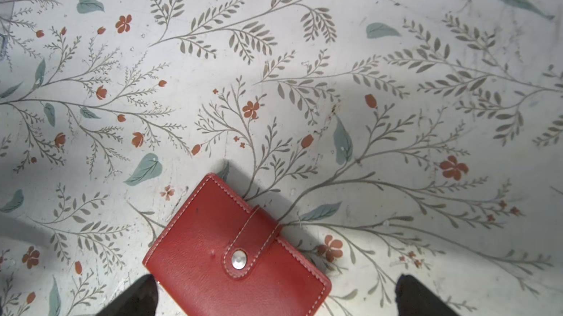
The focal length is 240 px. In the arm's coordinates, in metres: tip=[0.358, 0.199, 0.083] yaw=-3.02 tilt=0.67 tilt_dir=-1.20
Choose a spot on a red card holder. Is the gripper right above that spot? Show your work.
Red card holder: pixel (251, 307)
Where the gripper would land: (292, 256)
Offset right in the image ≈ -0.024 m
Offset up in the image ≈ -0.027 m
Image right, in the arm's axes = (cos(yaw), sin(yaw)) = (cos(-3.02), sin(-3.02)) = (-0.993, -0.121)
Image up, in the arm's axes = (-sin(yaw), cos(yaw)) = (0.121, -0.993)
Move = offset right · image right + offset up · image up = -0.024 · (-0.993, -0.121) + (-0.027) · (0.121, -0.993) = (0.021, 0.030) m
New position = tip + move = (0.358, 0.199) + (0.021, 0.030) = (0.379, 0.229) m
Length of the move = √(0.021² + 0.030²) = 0.037 m
Lined up (within 0.02 m)? 0.037 ≥ 0.02, so no
